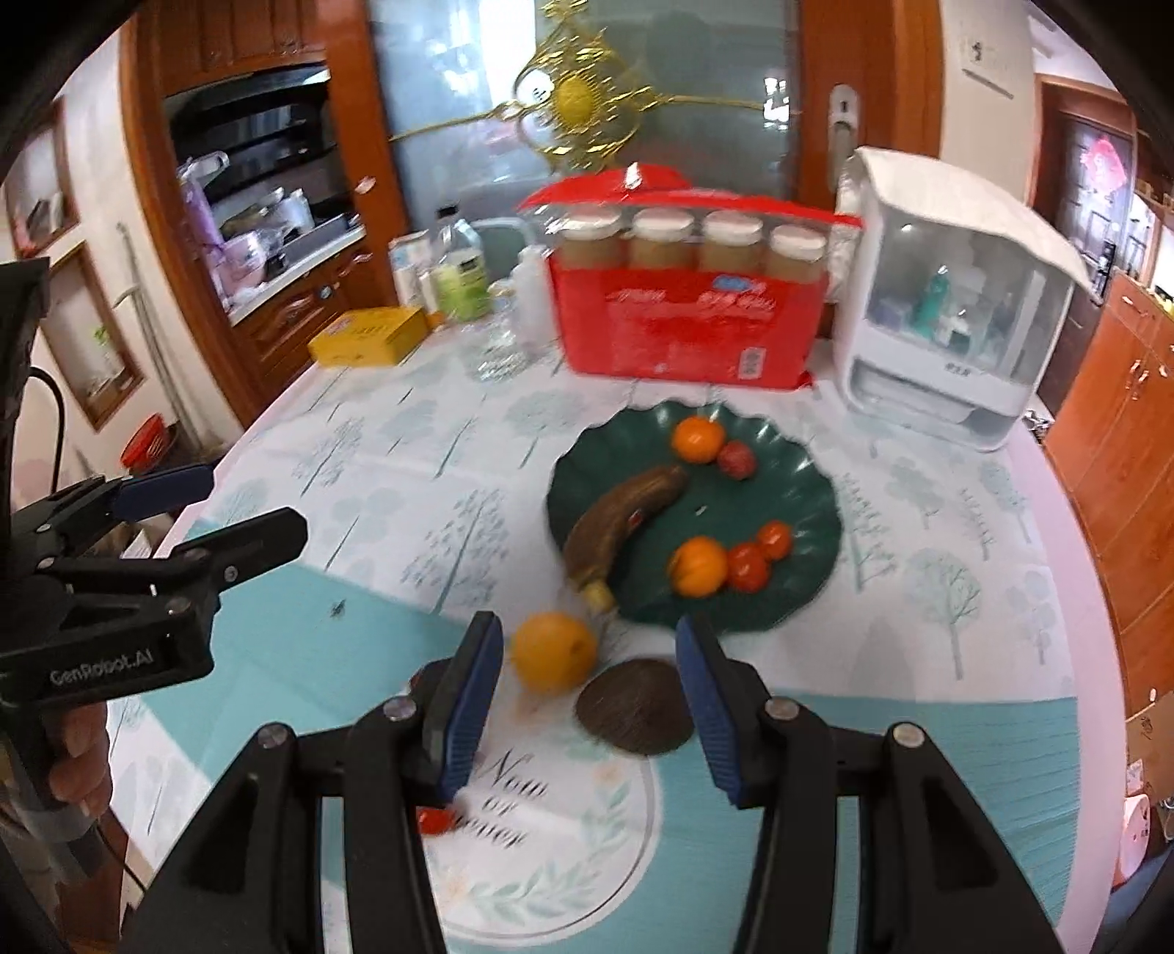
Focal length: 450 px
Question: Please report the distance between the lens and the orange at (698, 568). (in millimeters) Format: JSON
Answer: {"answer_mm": 292}

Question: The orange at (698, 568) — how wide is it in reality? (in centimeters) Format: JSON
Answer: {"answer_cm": 4.1}

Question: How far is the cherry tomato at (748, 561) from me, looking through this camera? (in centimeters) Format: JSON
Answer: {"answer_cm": 30.1}

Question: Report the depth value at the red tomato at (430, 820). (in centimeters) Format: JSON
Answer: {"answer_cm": 20.6}

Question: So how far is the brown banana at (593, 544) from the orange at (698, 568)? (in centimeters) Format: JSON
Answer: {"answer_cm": 7.3}

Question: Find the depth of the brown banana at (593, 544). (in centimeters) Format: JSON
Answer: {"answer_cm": 30.2}

